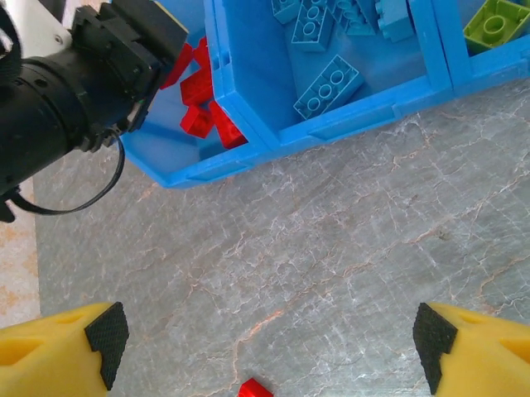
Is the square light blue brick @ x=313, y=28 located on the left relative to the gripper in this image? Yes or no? no
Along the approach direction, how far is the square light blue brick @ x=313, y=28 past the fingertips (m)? 0.303
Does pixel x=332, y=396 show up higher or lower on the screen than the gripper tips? lower
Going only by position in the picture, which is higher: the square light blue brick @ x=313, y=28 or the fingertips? the square light blue brick @ x=313, y=28
